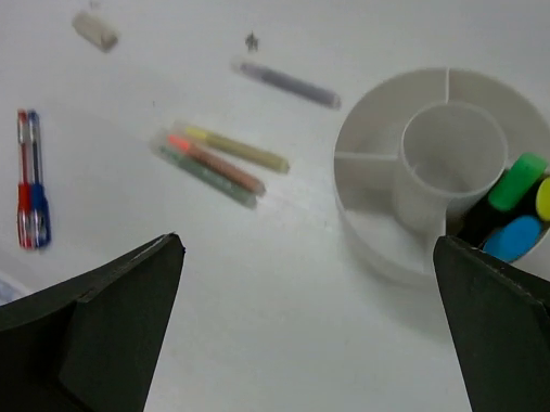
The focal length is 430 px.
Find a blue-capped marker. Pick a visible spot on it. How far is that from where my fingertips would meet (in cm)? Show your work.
Where the fingertips would meet: at (305, 244), depth ≈ 14.9 cm
Blue-capped marker: at (510, 243), depth ≈ 23.6 cm
Ahead = object depth - fingertip depth = 23.6 - 14.9 = 8.7 cm
Right of the fingertips ≈ 11.4 cm
Down from the fingertips ≈ 1.2 cm
Distance = sqrt(ahead^2 + right^2 + down^2) = sqrt(8.7^2 + 11.4^2 + 1.2^2) = 14.4 cm
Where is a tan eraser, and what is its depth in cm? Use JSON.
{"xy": [90, 28], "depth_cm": 45.7}
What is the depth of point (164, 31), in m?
0.457
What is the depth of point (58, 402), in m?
0.078
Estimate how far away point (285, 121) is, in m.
0.404
